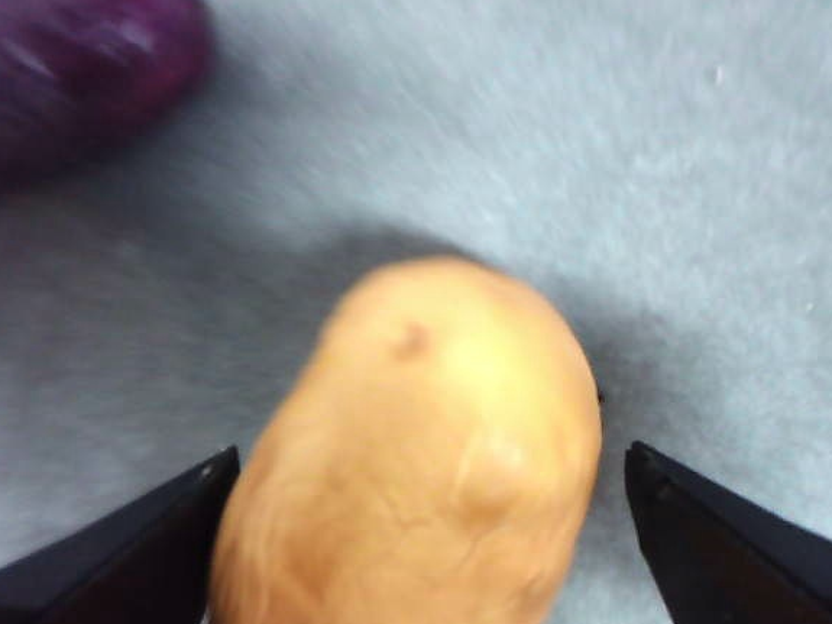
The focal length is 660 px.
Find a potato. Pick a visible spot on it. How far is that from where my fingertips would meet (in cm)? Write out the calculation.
Where the fingertips would meet: pixel (434, 467), depth ~ 13.3 cm
Potato: pixel (411, 477), depth ~ 9.5 cm
Ahead = object depth - fingertip depth = 9.5 - 13.3 = -3.8 cm
Right of the fingertips ~ -0.3 cm
Down from the fingertips ~ -0.6 cm
Straight-line distance = sqrt(ahead**2 + right**2 + down**2) = sqrt((-3.8)**2 + (-0.3)**2 + (-0.6)**2) = 3.9 cm
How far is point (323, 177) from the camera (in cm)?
15.8
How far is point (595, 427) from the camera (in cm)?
11.5
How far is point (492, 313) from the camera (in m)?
0.111
